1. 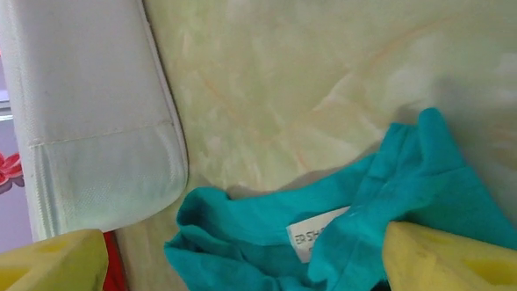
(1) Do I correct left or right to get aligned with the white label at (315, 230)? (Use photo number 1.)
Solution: Right.
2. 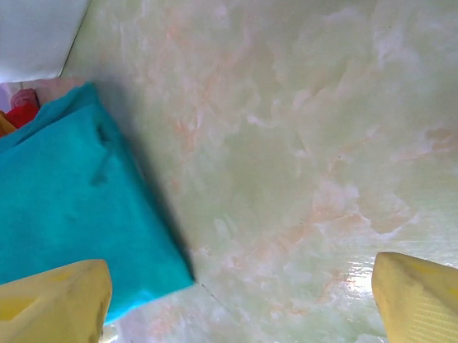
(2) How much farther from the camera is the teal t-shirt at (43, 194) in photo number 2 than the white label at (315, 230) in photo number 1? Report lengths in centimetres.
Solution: 12.8 centimeters.
